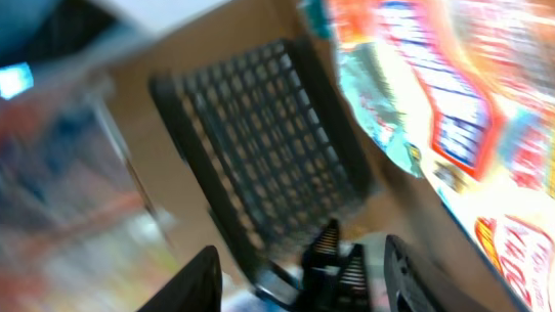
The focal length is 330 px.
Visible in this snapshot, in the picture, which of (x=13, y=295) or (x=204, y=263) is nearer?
(x=204, y=263)

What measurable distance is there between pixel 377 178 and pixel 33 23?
2.758 ft

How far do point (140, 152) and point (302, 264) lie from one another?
732 millimetres

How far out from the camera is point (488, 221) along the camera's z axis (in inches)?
4.69

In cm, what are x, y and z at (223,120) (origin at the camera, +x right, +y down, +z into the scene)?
(-9.0, -6.1, 56.8)

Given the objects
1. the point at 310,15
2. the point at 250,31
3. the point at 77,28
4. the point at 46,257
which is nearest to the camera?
the point at 310,15

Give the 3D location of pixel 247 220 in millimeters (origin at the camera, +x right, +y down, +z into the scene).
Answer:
(-51, 110, 578)

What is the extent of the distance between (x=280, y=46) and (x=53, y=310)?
112.6cm

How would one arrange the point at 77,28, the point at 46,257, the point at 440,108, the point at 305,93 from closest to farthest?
the point at 440,108, the point at 305,93, the point at 77,28, the point at 46,257

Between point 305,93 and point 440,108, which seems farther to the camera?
point 305,93

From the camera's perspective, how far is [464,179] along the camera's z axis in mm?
128

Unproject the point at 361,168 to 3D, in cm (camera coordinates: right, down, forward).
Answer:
(14.7, 2.1, 56.9)

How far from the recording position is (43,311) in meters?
1.106

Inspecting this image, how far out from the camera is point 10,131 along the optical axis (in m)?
1.061

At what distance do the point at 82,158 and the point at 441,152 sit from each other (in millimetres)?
1130

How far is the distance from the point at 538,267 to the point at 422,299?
0.216ft

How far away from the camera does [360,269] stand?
16.24 inches

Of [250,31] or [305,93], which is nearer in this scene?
[305,93]

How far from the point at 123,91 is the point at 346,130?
2.486ft

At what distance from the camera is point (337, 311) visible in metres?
0.397

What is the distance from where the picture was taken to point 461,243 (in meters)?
0.293

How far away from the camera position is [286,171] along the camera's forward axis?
57.2 cm

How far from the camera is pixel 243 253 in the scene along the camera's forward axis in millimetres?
576
